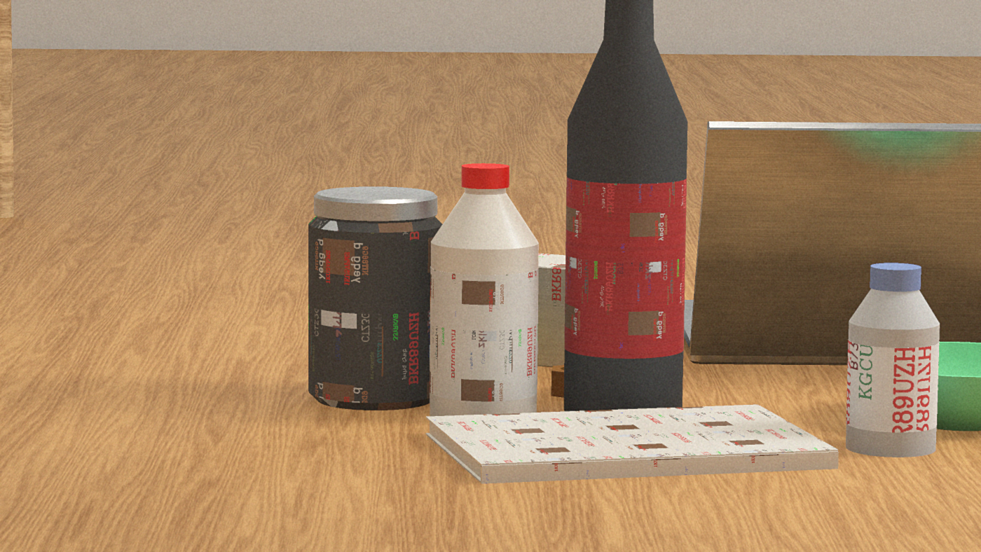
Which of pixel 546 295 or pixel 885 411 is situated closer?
pixel 885 411

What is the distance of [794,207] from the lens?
6.632ft

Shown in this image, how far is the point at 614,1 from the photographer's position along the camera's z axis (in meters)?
1.894

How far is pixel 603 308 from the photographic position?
1.897 meters

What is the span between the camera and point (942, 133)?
6.492 ft

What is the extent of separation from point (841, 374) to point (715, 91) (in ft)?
7.866

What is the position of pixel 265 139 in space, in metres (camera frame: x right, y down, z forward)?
(-0.273, -0.166, 3.681)

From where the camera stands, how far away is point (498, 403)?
1.886 metres

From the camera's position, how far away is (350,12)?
17.118ft

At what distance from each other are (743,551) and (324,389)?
1.489ft

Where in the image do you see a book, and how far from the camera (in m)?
[628,443], 1.776 m

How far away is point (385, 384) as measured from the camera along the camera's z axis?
6.314 feet

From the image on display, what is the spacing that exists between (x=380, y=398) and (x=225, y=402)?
105 millimetres

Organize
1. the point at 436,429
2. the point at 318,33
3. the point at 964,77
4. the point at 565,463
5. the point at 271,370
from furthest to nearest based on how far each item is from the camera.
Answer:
1. the point at 318,33
2. the point at 964,77
3. the point at 271,370
4. the point at 436,429
5. the point at 565,463

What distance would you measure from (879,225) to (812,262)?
0.054 meters

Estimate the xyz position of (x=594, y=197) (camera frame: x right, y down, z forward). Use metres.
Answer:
(0.065, -0.049, 1.891)

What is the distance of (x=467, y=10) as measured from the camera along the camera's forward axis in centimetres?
522.0

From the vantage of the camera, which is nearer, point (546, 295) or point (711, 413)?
point (711, 413)
